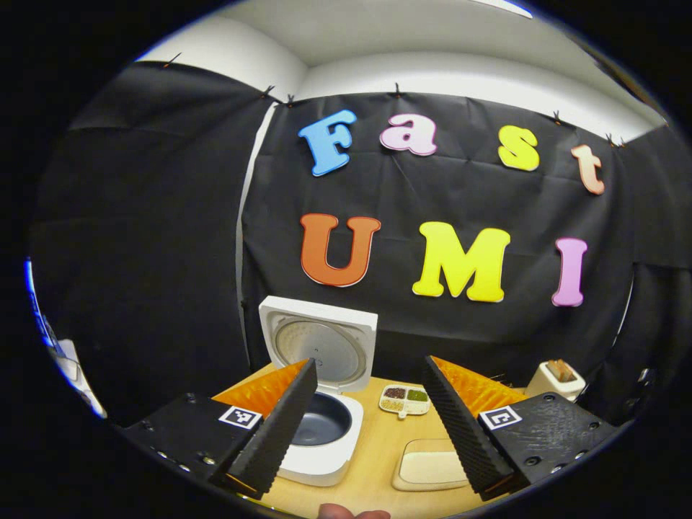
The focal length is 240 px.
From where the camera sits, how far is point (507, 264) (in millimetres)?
637

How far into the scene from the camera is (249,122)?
776mm

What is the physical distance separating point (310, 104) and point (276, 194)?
1.744 ft

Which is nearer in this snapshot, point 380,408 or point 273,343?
point 273,343

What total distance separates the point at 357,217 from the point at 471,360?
2.369ft

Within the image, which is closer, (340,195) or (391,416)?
(391,416)

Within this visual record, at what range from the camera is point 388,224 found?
0.781 m

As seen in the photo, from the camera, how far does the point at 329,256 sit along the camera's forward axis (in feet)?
2.741

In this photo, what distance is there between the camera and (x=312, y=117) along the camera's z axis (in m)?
0.842

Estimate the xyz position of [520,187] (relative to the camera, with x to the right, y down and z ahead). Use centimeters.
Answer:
(59.9, -29.8, 59.5)

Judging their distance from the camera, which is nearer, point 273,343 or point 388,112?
point 273,343

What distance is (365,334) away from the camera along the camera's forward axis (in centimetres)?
35.2

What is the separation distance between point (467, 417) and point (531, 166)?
0.918 m

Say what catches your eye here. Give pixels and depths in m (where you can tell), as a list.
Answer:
- divided dish (404, 400): 0.542 m
- rice cooker (319, 425): 0.390 m
- pale shallow tray (427, 467)

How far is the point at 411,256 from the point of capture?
75.1cm

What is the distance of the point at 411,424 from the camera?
0.436 meters

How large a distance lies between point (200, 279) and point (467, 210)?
3.327 ft

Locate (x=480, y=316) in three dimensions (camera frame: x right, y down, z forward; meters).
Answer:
(0.451, 0.224, 0.662)
